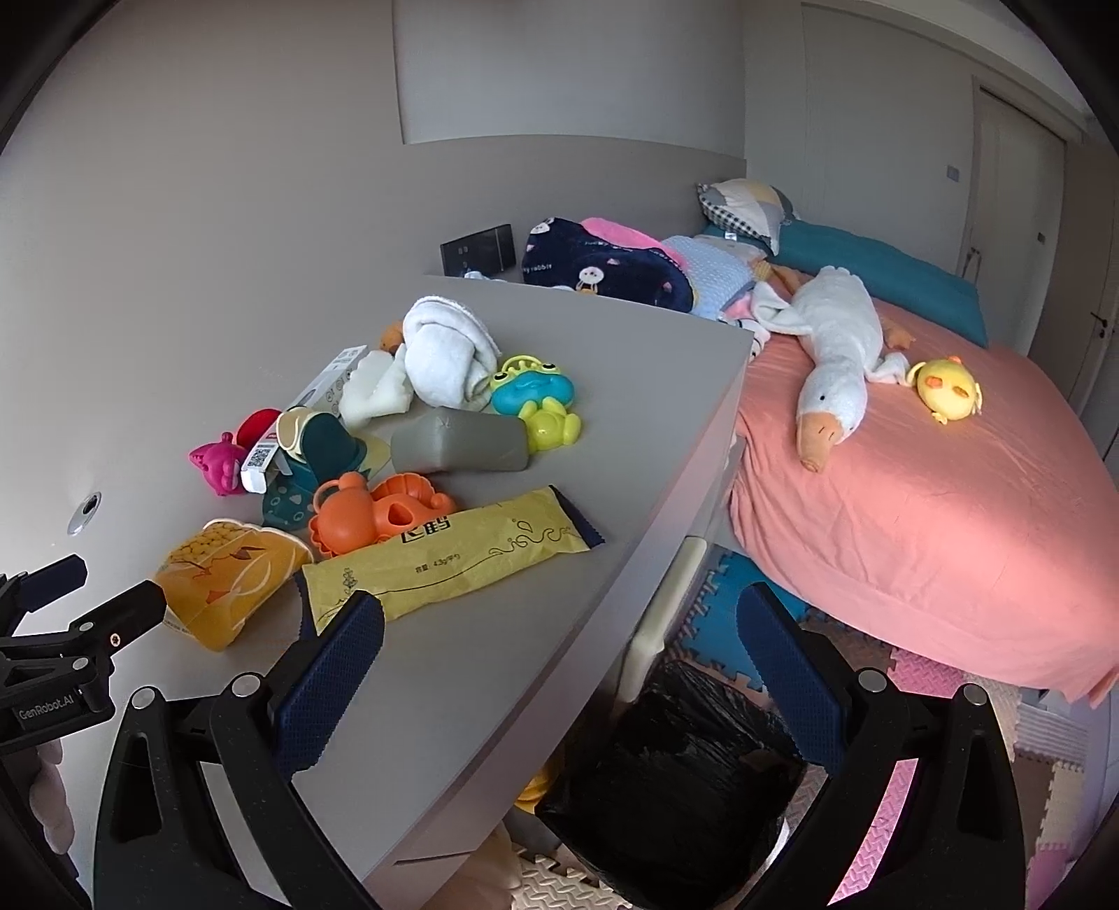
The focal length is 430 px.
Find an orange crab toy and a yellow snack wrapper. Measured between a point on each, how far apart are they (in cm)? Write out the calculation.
Orange crab toy: pixel (370, 514), depth ≈ 19.7 cm
Yellow snack wrapper: pixel (447, 560), depth ≈ 18.1 cm
Offset across the image ≈ 4.7 cm
Depth offset = 19.7 − 18.1 = 1.6 cm
Total distance = √(offset across the image² + depth offset²) = √(4.7² + 1.6²) = 5.0 cm
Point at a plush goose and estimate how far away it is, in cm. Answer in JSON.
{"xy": [836, 356], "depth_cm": 73.9}
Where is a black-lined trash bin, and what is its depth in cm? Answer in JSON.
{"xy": [671, 778], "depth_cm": 63.8}
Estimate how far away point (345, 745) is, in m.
0.13
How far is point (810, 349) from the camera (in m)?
0.85
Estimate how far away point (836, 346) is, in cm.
76.7
